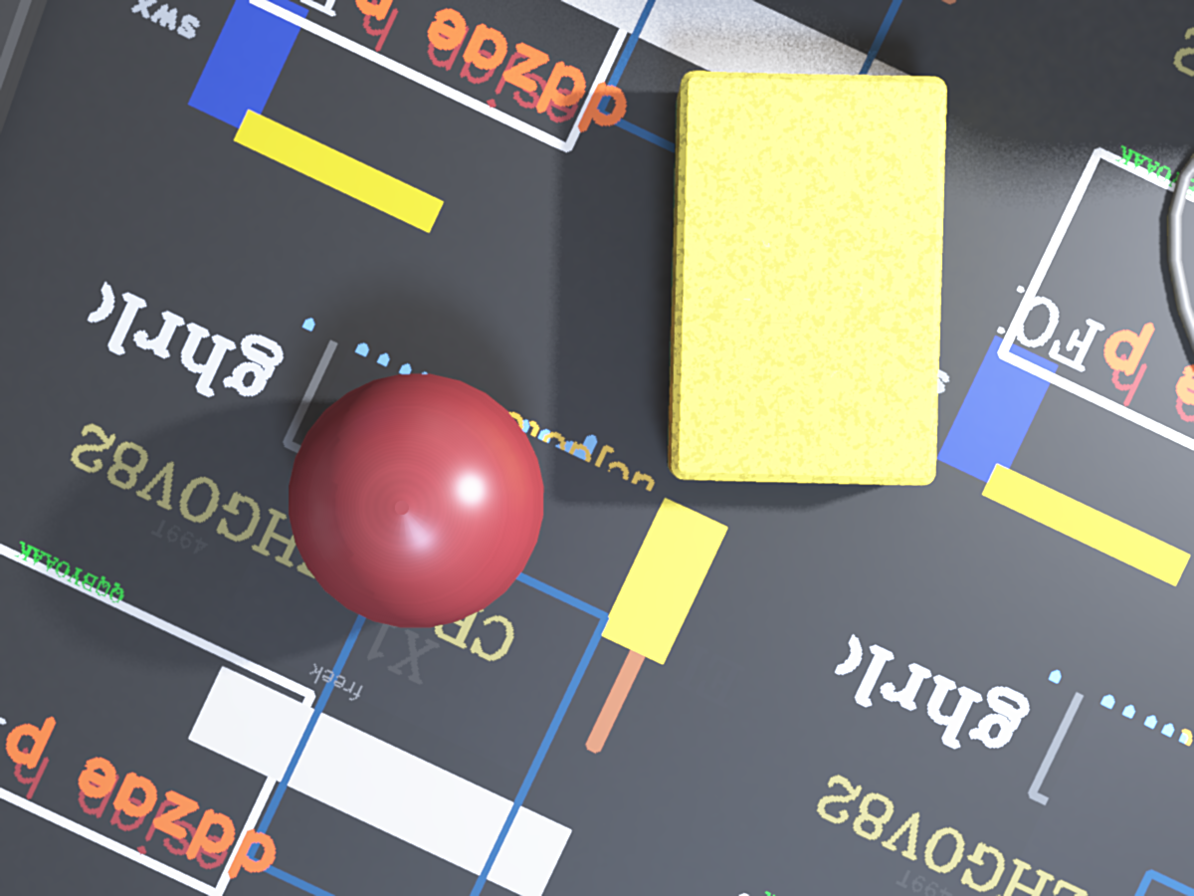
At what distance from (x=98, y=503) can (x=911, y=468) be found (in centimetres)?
22.7

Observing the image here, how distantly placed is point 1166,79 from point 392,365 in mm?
233

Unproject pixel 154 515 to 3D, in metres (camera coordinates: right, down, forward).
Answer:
(-0.125, 0.019, 0.460)

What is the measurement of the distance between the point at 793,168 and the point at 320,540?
6.15 inches

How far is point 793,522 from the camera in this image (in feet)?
1.51

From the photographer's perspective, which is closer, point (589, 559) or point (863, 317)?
point (863, 317)

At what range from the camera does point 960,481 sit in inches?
18.09

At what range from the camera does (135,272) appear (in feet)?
1.50

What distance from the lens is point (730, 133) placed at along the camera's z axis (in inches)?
16.81

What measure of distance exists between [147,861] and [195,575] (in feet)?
0.27

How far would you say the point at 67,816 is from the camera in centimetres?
46.1

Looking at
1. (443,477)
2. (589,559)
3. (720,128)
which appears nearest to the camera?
(443,477)

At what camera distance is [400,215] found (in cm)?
45.8

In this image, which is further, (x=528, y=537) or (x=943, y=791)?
(x=943, y=791)

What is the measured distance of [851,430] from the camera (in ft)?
1.41

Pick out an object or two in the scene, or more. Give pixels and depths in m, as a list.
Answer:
- sponge (806,278): 0.428 m

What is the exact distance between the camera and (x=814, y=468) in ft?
1.41

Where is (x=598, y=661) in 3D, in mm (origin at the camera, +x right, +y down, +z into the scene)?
(0, 61, 460)
